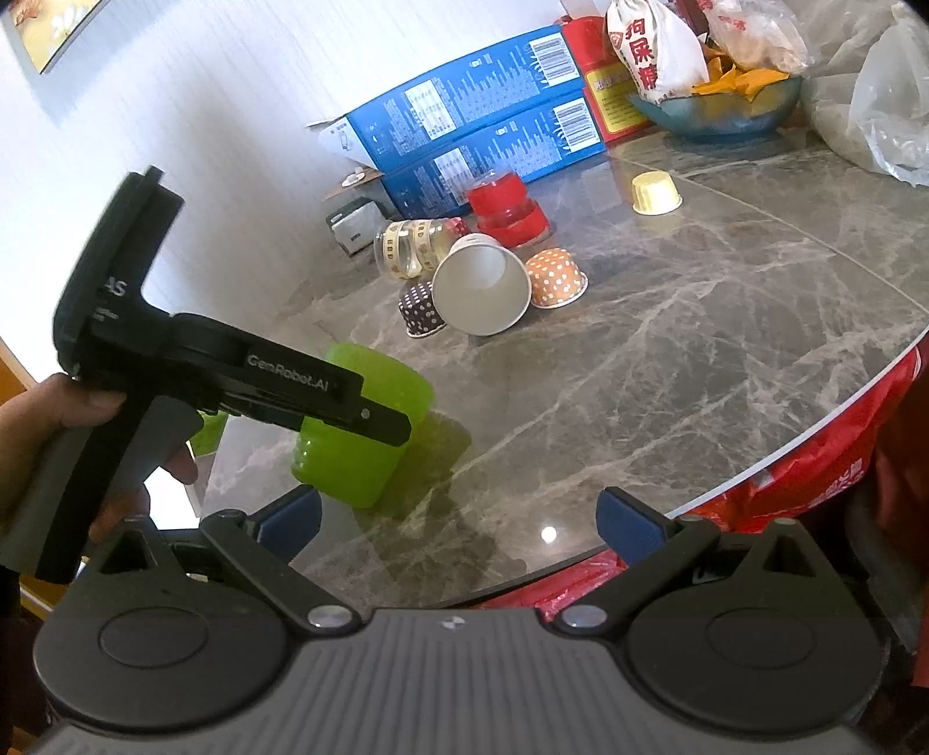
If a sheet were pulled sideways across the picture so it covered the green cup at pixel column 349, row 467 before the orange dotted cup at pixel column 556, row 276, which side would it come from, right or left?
left
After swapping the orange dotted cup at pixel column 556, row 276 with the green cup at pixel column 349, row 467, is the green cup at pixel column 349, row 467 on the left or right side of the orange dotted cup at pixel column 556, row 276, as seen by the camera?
right
